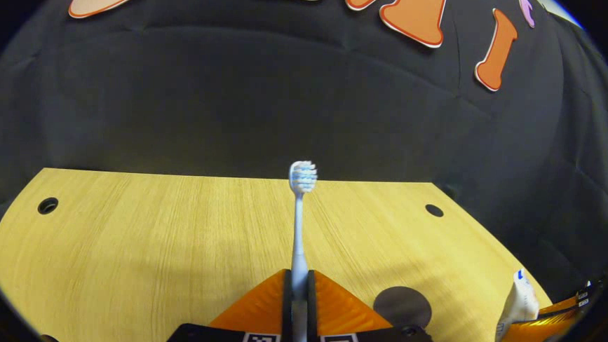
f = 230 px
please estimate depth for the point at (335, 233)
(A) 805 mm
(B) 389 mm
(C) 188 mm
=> (B)
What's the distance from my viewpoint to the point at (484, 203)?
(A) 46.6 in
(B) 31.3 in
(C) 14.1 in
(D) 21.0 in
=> (B)
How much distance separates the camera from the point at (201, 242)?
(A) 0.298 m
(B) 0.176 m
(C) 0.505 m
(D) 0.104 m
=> (A)
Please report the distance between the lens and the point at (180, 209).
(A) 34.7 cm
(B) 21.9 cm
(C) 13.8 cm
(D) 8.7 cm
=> (A)
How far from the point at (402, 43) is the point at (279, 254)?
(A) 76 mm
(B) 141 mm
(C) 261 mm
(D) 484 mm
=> (D)
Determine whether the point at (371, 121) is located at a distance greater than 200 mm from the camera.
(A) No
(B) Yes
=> (B)
